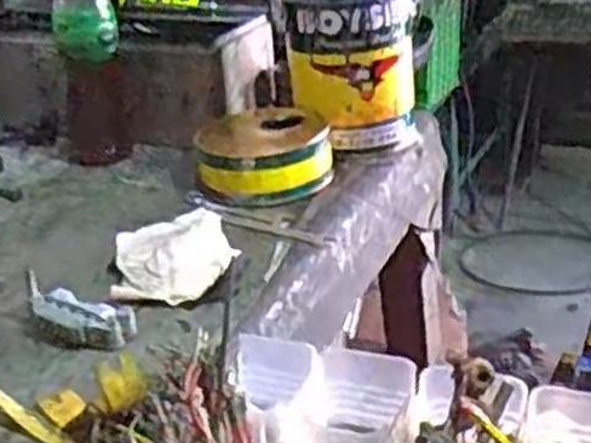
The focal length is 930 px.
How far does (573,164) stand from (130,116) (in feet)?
4.662

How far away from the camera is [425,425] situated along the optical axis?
28.92 inches

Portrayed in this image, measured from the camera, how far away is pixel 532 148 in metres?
2.294

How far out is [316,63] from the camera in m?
1.172

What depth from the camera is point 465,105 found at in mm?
2025

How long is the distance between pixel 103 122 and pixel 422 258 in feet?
1.556

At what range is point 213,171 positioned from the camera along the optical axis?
112.5 centimetres

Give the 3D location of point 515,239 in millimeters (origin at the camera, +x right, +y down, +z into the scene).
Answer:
(512, 41, 2148)

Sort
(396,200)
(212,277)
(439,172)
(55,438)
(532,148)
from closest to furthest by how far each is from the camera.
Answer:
(55,438) < (212,277) < (396,200) < (439,172) < (532,148)

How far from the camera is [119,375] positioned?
65.0 centimetres

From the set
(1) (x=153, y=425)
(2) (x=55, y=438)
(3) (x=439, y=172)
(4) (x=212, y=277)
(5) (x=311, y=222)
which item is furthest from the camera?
(3) (x=439, y=172)

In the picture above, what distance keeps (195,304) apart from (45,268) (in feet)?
0.641

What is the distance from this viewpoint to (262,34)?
1.323 m

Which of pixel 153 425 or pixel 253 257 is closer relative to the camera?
pixel 153 425

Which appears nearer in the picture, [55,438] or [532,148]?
[55,438]

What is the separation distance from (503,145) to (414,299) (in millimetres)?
1060

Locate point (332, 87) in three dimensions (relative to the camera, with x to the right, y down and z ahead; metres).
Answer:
(0.046, -0.168, 1.171)

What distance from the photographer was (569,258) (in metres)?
2.020

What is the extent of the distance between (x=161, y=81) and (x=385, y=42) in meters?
0.297

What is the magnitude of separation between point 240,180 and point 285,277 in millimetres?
184

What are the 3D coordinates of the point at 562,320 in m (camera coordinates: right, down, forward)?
(0.527, 0.195, 1.815)

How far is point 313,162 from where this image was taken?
111.3cm
